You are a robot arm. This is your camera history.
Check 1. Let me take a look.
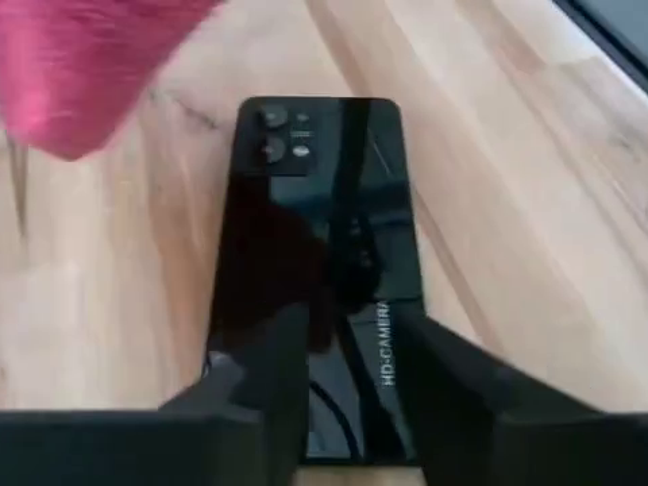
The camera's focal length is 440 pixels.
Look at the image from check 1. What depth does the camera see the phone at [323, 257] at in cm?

~15.6 centimeters

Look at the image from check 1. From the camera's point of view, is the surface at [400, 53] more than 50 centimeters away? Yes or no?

No

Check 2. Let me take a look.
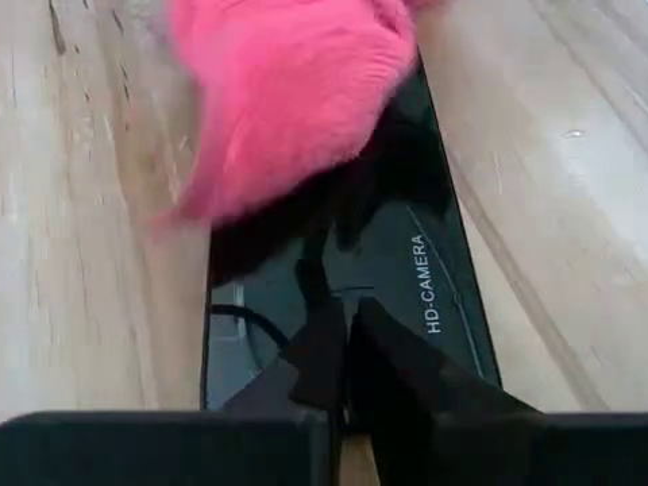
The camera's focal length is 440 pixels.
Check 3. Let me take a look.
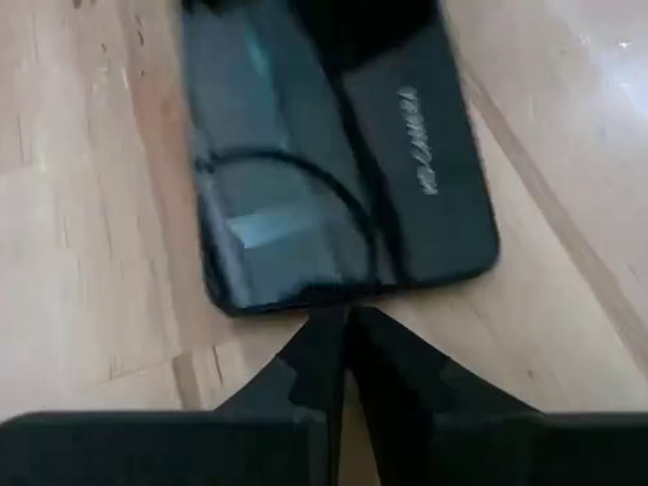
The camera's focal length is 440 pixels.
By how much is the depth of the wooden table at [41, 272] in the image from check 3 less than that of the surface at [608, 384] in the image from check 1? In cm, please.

3.1 centimeters

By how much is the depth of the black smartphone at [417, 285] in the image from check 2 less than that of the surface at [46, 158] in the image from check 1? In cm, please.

8.5 centimeters

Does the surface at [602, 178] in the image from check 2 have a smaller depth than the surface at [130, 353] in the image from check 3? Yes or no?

No

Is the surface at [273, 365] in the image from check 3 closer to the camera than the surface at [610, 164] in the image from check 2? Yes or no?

Yes

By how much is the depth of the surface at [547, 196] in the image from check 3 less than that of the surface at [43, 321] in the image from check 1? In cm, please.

3.2 centimeters

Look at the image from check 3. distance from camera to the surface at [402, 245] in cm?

~11.1 centimeters

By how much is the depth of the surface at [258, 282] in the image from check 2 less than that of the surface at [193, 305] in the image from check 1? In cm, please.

5.1 centimeters

